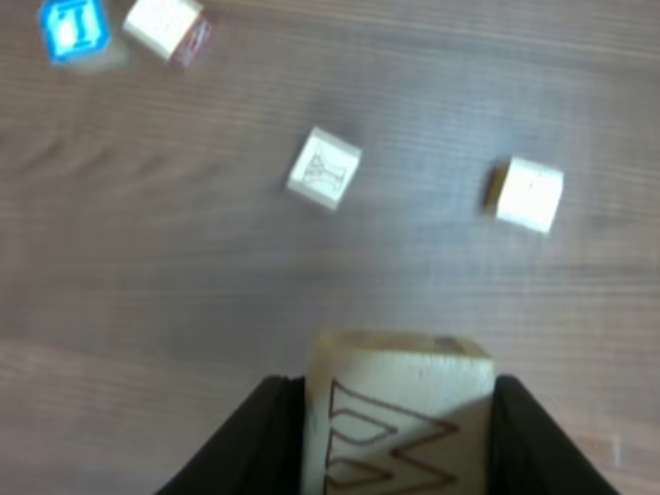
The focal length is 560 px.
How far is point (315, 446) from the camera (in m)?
0.084
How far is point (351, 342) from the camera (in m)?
0.087
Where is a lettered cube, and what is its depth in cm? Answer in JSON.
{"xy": [167, 24], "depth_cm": 29.4}
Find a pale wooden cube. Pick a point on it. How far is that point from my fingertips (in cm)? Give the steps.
Where the fingertips would meet: at (370, 408), depth: about 9.5 cm
Pale wooden cube: at (398, 386), depth: about 8.4 cm
Forward = object depth - fingertip depth = 8.4 - 9.5 = -1.1 cm
Right of the fingertips: about 0.4 cm
Down from the fingertips: about -0.7 cm
Distance = sqrt(forward^2 + right^2 + down^2) = sqrt((-1.1)^2 + 0.4^2 + (-0.7)^2) = 1.4 cm
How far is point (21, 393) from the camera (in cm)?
32.1
